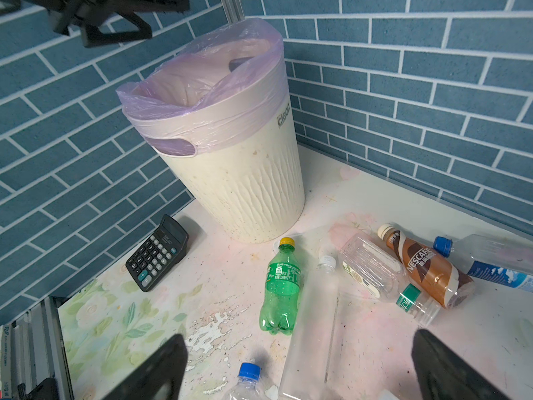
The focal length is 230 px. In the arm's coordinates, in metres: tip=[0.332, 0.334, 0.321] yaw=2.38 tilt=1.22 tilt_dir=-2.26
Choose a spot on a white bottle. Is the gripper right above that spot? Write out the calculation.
White bottle: at (307, 356)
Where the gripper would land: below the image
Error right in the image ≈ -0.031 m
Error up in the image ≈ 0.050 m
Image right, in the arm's axes = (cos(yaw), sin(yaw)) = (cos(2.38), sin(2.38)) = (-0.724, 0.690)
Image up, in the arm's axes = (-sin(yaw), cos(yaw)) = (-0.690, -0.724)
Move = error right * image right + error up * image up = -0.031 * (-0.724, 0.690) + 0.050 * (-0.690, -0.724) = (-0.012, -0.058) m
Goal = tip + move = (0.332, 0.334) + (-0.012, -0.058) = (0.320, 0.276) m
Distance to move = sqrt((-0.012)^2 + (-0.058)^2) = 0.059 m
Lined up (within 0.02 m)? 0.059 >= 0.02, so no
